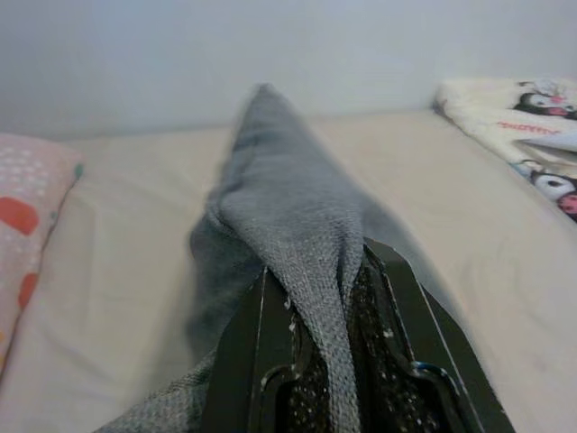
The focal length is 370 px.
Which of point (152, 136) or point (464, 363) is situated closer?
point (464, 363)

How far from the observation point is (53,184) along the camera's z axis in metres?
0.652

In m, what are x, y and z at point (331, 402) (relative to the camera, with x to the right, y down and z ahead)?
(0.007, 0.031, 0.062)

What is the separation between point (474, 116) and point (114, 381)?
3.183ft

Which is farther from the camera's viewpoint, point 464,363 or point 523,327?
point 523,327

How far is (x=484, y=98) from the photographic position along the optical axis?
1.009 meters

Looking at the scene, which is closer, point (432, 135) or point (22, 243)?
point (22, 243)

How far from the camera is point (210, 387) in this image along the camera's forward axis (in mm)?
60

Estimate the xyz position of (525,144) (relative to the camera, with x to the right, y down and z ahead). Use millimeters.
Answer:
(543, -171, 847)

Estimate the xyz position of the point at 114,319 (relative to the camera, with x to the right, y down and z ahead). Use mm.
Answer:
(-233, 134, 487)

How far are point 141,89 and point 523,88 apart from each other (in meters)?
1.037

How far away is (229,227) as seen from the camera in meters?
0.115

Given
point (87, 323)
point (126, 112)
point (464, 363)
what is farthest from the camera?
point (126, 112)

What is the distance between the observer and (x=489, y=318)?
505mm

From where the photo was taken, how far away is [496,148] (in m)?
0.860

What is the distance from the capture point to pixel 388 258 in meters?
0.081

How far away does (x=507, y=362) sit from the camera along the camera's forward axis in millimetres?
455

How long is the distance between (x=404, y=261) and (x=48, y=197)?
27.46 inches

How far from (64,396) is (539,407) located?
1.748 ft

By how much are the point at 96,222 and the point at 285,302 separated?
663 millimetres

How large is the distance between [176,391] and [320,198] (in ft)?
0.202

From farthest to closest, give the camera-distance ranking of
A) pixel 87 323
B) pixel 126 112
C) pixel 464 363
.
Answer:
pixel 126 112 → pixel 87 323 → pixel 464 363

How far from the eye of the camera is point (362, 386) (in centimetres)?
6.6
